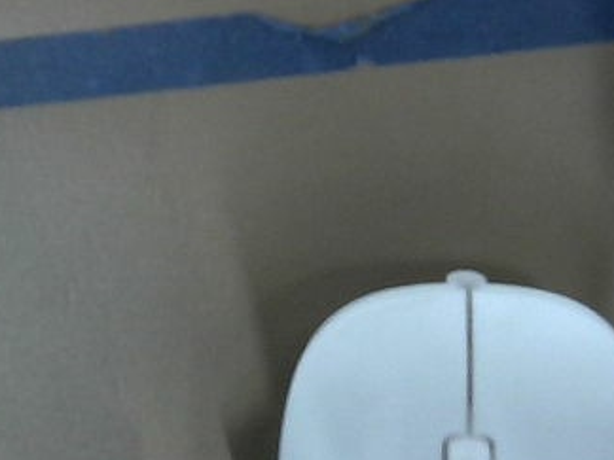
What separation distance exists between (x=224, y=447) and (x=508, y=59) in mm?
83

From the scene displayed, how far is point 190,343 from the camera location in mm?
151

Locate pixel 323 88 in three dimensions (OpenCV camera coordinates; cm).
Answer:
(0.2, -2.2, 13.3)

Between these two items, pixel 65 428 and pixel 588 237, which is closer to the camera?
pixel 588 237

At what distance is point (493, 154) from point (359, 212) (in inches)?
0.91

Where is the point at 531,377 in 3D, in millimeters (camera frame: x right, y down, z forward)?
(34, 22, 131)

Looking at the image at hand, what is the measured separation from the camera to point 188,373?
0.153 metres

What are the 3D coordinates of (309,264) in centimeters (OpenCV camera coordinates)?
(0.1, 0.6, 14.4)

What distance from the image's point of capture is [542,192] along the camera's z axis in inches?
5.36

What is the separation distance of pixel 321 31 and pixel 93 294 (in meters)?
0.058

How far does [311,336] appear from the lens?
149 mm

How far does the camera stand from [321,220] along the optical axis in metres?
0.141

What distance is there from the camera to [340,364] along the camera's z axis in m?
0.134

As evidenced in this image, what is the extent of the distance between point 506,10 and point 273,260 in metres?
0.054

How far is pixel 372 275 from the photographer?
0.144 metres

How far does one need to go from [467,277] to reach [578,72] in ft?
0.118

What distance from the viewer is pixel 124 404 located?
156mm

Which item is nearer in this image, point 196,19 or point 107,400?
point 196,19

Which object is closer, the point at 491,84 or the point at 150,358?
the point at 491,84

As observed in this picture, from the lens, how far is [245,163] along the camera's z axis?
138 millimetres
